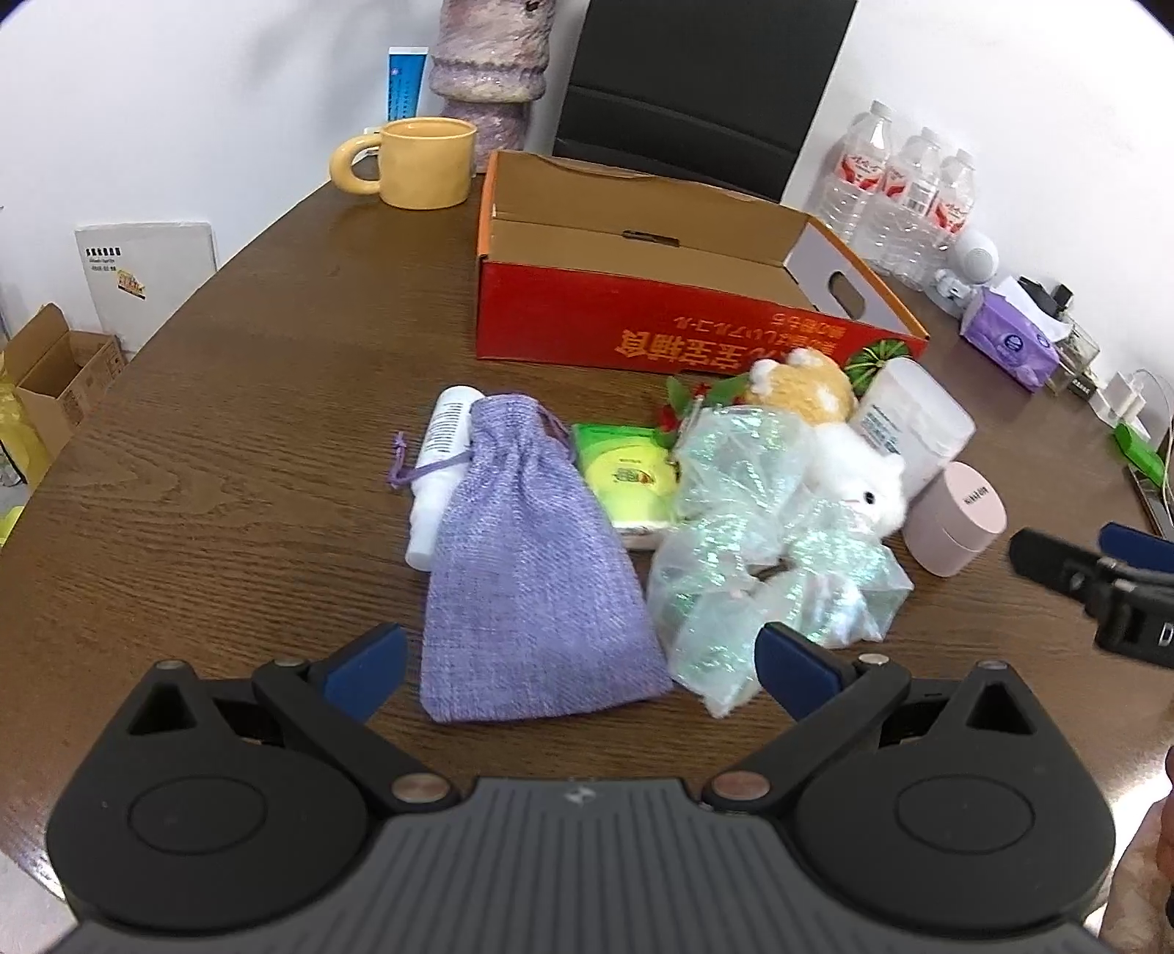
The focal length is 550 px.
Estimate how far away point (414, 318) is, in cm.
34.6
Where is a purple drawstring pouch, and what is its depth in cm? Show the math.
Pixel: (529, 565)
Endpoints: (407, 561), (620, 541)
Size in the image = sqrt((620 - 407)^2 + (561 - 541)^2) = 214 px
Physical size ≈ 8.9 cm
Distance from the camera = focal length * physical size / size in the image = 550 * 8.9 / 214 = 22.9 cm
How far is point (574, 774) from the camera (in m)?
0.19
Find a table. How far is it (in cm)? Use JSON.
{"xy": [243, 410], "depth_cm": 26.8}
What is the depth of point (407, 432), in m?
0.28
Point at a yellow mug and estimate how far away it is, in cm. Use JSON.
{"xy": [422, 161], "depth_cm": 42.0}
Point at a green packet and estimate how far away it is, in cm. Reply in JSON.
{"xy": [628, 481], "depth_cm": 26.1}
